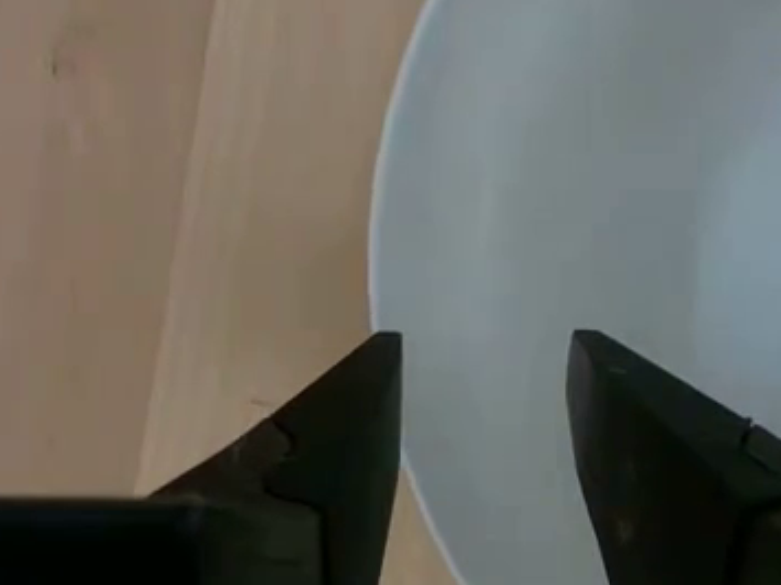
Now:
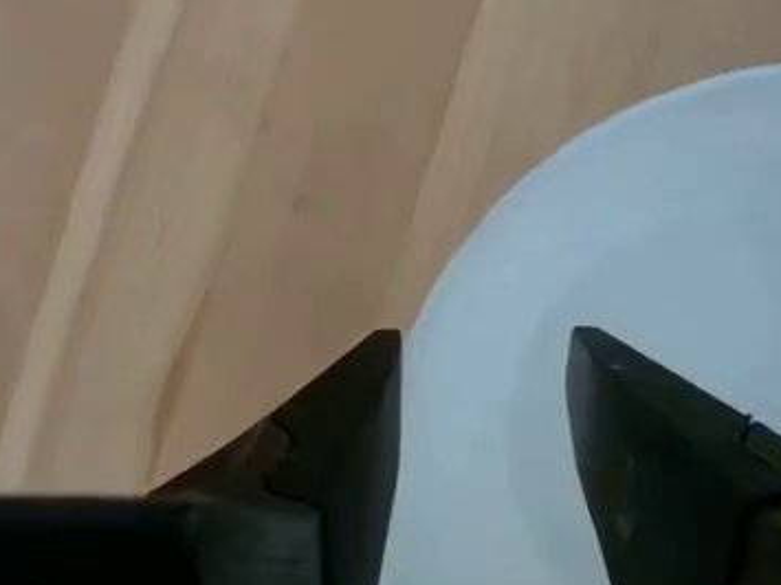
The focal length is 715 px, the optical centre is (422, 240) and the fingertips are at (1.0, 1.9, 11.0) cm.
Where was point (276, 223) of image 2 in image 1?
[37, 92]
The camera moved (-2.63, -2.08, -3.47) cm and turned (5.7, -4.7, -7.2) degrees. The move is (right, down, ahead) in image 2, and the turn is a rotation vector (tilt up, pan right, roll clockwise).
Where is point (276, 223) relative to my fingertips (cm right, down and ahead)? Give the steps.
Match in image 1: (37, 92)
Lens distortion: small
Without the rotation = (37, 92) rotated by (-5.7, 4.7, 7.2) degrees = (131, 128)
Shift in x = 131 - 276 = -145 px
Pixels from centre = 131 - 422 = -291 px
Depth = (focal length * move right - pixels from centre * move ahead) / shift = (715 * (-2.63) - (-291) * (-3.47)) / (-145) = (-1880.45 - 1009.77) / (-145) = -2890.22 / (-145) = 19.9 cm
Right of the camera = (x - centre x) * depth / focal length = (276 - 422) * 19.9 / 715 = -4.1 cm
Down from the camera = (y - centre y) * depth / focal length = (223 - 240) * 19.9 / 715 = -0.5 cm
Offset = (right, down, depth) - fingertips = (-4.1, -0.5, 19.9) - (1.0, 1.9, 11.0) = (-5.1, -2.4, 8.9) cm
Is that point where the fingertips would close? no
